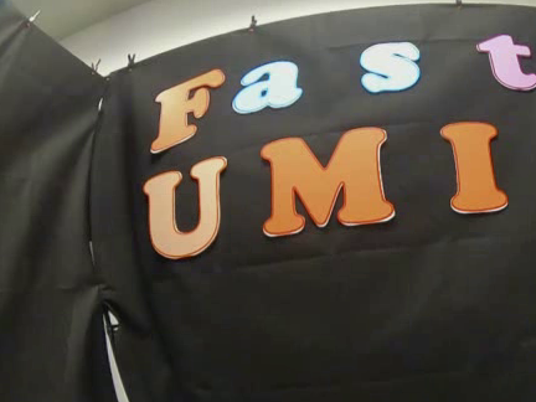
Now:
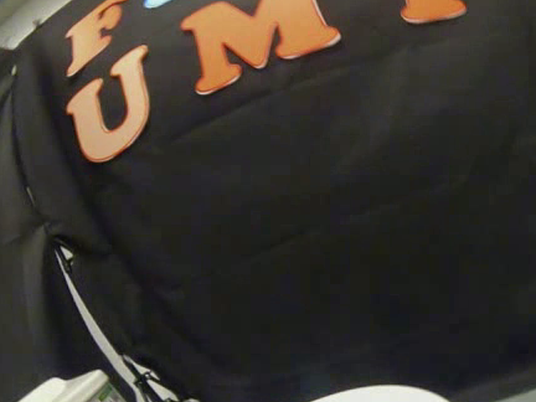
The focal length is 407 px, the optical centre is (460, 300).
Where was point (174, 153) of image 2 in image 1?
[233, 278]
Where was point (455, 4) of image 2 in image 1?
[499, 197]
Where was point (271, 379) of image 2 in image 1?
out of view
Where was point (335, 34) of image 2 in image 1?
[391, 210]
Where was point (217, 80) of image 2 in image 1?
[283, 225]
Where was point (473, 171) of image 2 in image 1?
[479, 361]
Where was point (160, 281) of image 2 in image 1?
[190, 378]
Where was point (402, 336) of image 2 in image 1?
out of view
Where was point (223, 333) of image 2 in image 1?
out of view
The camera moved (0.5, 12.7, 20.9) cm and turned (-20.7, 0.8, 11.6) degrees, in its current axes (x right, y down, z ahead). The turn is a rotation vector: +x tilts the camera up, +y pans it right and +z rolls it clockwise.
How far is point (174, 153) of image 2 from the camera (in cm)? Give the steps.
In image 1: (233, 278)
Lens distortion: too large to triangulate
Depth ≈ 81.7 cm
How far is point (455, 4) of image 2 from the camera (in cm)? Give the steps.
In image 1: (499, 197)
Lens distortion: too large to triangulate
Depth ≈ 75.2 cm
